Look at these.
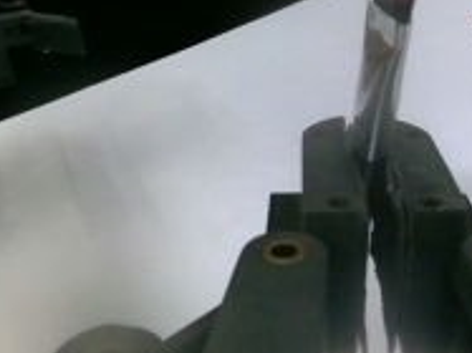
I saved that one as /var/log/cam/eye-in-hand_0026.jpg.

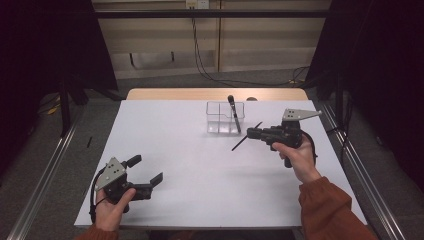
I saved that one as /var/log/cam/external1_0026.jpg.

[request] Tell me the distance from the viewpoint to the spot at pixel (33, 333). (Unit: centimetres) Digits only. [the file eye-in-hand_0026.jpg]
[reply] 33
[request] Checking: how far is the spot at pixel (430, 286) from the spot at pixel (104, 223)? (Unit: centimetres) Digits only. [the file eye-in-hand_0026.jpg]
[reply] 33
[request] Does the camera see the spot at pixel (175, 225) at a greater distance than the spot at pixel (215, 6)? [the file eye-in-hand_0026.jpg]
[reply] No.
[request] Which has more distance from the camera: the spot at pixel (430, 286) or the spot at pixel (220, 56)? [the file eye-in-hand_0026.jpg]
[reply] spot at pixel (220, 56)
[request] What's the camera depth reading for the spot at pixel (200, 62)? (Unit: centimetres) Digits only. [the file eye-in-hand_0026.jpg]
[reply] 54
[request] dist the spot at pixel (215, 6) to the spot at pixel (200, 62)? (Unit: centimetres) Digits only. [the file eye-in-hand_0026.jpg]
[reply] 44
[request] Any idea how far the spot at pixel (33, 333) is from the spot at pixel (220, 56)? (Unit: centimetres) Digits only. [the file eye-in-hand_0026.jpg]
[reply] 30
